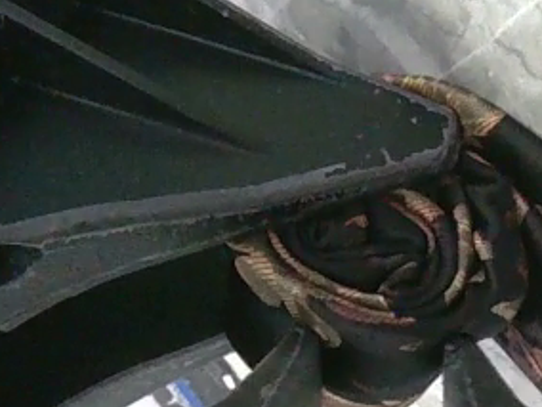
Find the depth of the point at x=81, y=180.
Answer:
13.8 cm
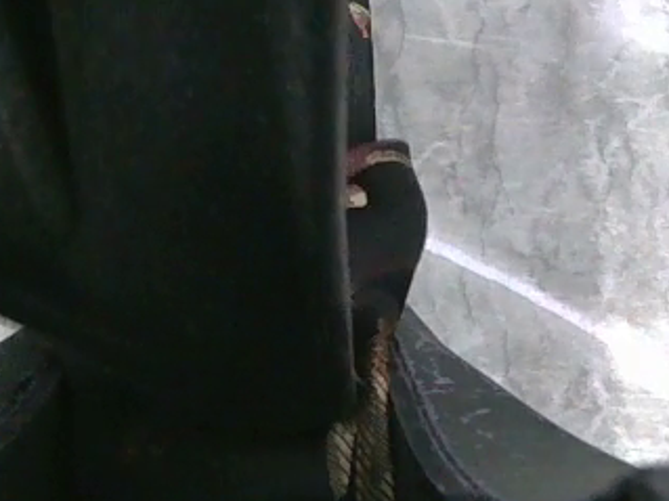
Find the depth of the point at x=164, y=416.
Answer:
9.6 cm
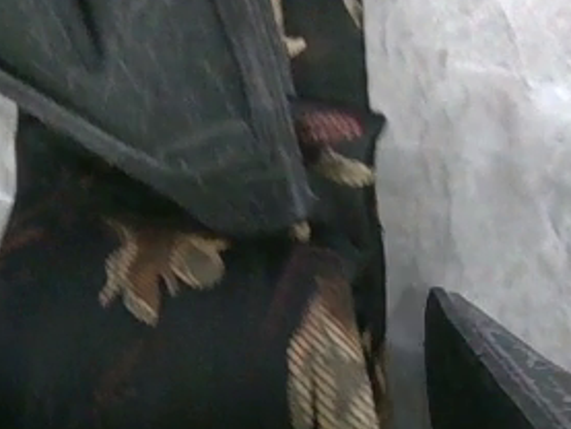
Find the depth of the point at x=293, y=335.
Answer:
10.2 cm
